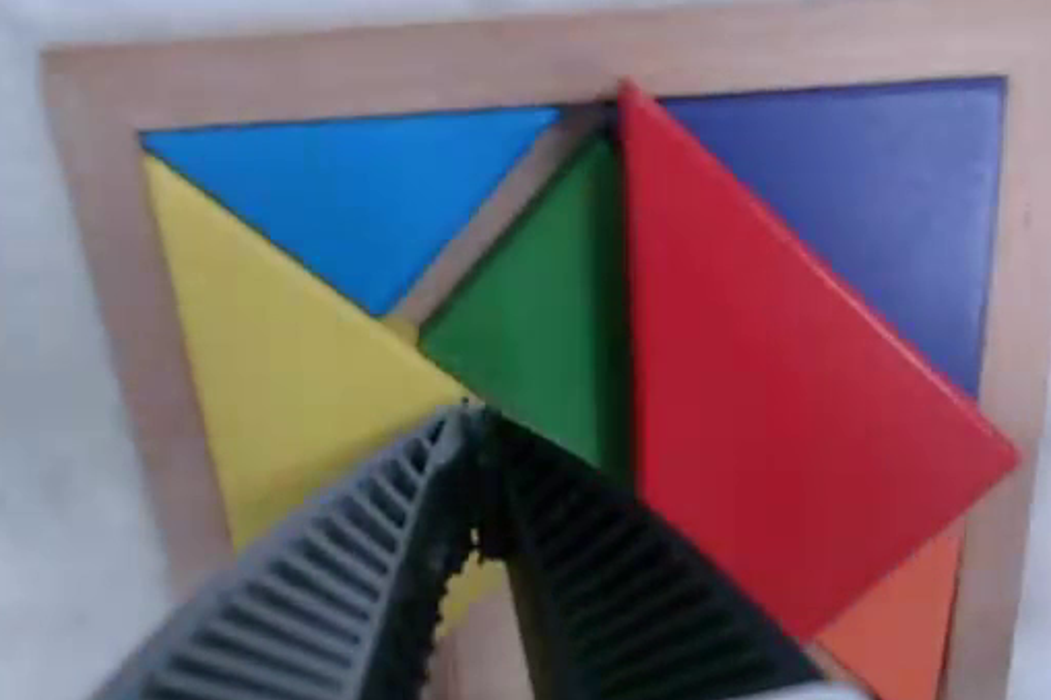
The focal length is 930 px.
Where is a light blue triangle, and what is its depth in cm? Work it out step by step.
Location: (360, 191)
Endpoints: (353, 117), (365, 309)
Size in pixels = sqrt((365 - 353)**2 + (309 - 117)**2) = 192 px
Physical size ~ 2.6 cm
Distance = focal length * physical size / size in pixels = 930 * 2.6 / 192 = 12.6 cm
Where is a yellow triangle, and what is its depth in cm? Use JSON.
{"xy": [277, 358], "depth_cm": 13.0}
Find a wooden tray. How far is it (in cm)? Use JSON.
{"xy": [556, 44], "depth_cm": 11.6}
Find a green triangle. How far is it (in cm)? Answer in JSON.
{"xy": [546, 304], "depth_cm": 12.6}
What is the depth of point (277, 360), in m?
0.130
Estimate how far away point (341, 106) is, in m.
0.118
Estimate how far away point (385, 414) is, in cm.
13.3
